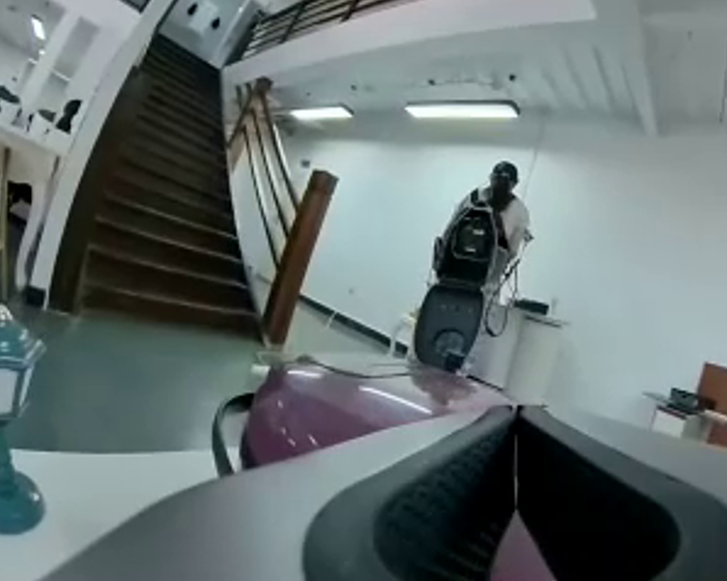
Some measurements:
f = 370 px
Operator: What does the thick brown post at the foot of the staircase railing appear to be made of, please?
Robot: It appears to be wood.
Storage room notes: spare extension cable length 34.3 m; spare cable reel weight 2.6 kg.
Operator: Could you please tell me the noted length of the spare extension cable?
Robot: The spare extension cable is noted as 34.3 m long.
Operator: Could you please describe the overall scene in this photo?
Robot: The photo shows a tilted, wide-angle view of a white-walled room with a dark staircase on the left and bright ceiling lights. A person in a dark cap stands in the background near some dark equipment. In the foreground are a shiny purple, rounded object, part of a teal lantern-like item and the gripper's grey and black parts.
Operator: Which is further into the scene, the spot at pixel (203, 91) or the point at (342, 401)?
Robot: The spot at pixel (203, 91)
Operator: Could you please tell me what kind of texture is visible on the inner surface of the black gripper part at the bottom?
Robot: A bumpy, ridged texture.
